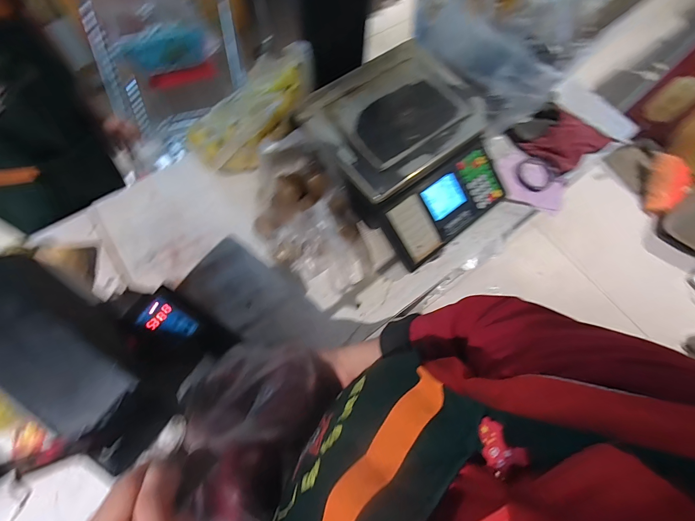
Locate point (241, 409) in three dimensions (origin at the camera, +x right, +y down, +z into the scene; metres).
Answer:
(-0.129, 0.180, 0.390)

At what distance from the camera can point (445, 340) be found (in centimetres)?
40.7

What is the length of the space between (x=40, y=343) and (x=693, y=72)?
7.886 feet

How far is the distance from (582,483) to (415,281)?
56.0 cm

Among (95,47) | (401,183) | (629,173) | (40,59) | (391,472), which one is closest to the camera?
(391,472)

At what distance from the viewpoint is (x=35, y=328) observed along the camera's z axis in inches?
12.12

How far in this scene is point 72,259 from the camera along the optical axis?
2.123 ft

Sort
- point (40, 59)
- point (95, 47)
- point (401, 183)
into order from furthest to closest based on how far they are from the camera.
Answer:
point (95, 47) > point (40, 59) > point (401, 183)

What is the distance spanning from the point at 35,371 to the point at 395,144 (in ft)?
2.106

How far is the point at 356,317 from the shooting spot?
683 mm

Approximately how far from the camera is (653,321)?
1.654m

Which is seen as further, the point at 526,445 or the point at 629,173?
the point at 629,173

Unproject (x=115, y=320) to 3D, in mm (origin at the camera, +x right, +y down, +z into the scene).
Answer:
(-249, 65, 347)

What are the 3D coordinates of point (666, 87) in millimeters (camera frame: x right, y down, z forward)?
(1556, -843, 1573)

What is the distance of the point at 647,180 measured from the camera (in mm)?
1720

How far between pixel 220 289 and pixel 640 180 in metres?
2.178

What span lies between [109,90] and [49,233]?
49.4cm

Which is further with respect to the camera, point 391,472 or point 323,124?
point 323,124

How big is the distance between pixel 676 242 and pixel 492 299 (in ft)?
6.118

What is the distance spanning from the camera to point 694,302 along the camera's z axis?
149.1cm

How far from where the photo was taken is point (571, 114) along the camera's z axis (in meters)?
0.883

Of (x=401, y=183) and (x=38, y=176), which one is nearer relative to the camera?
(x=401, y=183)

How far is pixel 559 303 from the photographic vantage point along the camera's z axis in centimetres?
159.2
